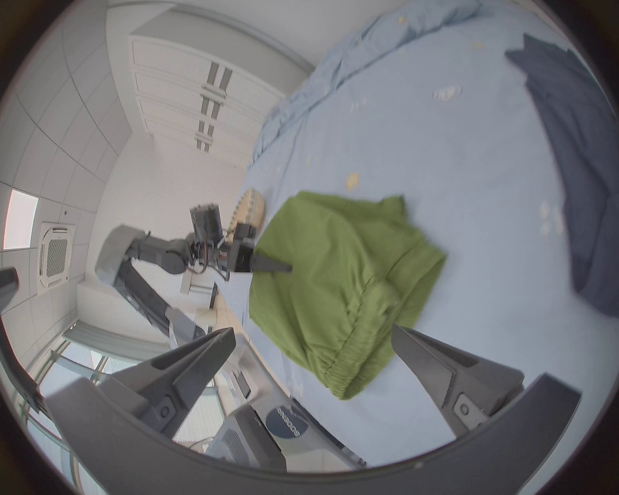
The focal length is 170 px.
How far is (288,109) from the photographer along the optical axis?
689 mm

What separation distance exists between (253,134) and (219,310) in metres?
3.017

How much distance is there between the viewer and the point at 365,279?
18.3 centimetres

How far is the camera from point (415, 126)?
8.06 inches

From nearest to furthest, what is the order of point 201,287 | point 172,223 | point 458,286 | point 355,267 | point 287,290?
point 458,286 → point 355,267 → point 287,290 → point 172,223 → point 201,287

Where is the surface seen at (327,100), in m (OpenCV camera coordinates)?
(0.067, -0.535, 0.482)

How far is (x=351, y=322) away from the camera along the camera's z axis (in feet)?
0.632

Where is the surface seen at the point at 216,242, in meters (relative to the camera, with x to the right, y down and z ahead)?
(-0.177, -0.012, 0.297)

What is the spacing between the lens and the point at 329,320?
0.217 m

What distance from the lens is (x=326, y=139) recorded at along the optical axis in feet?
1.331

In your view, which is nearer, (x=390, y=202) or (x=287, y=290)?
(x=390, y=202)

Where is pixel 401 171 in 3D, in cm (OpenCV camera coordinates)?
(13.7, -11.3, 21.6)

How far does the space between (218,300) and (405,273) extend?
3684mm

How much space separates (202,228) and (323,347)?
0.953 ft

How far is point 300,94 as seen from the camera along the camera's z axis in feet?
1.924

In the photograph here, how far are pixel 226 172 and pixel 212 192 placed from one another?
0.412 m

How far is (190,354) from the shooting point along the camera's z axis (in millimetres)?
51

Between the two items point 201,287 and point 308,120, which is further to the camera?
point 201,287

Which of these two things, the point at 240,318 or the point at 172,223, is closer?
the point at 240,318

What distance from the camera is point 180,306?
274.7cm

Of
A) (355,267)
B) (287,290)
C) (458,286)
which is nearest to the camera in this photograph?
(458,286)

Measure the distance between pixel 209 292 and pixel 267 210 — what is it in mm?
3408

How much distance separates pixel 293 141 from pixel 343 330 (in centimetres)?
67.4
